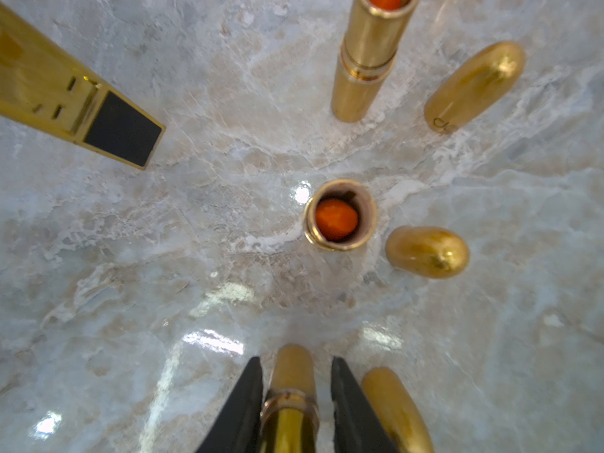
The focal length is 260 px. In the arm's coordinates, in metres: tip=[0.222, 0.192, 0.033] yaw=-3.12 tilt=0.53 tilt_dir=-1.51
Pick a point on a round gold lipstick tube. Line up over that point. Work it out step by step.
Round gold lipstick tube: pixel (290, 399)
Spot straight below the gripper: (302, 370)
Gap right in the picture ≈ -0.003 m
Gap up in the picture ≈ 0.002 m
Picture right, in the arm's axes = (cos(yaw), sin(yaw)) = (cos(-3.12), sin(-3.12)) = (-1.000, -0.022)
Picture up, in the arm's axes = (-sin(yaw), cos(yaw)) = (0.022, -1.000)
Move = gap right × picture right + gap up × picture up = -0.003 × (-1.000, -0.022) + 0.002 × (0.022, -1.000) = (0.003, -0.002) m
Target = tip + move = (0.222, 0.192) + (0.003, -0.002) = (0.225, 0.190) m
Length of the move = √(0.003² + (-0.002)²) = 0.004 m
Lined up already (within 0.02 m)? 0.004 < 0.02, so yes
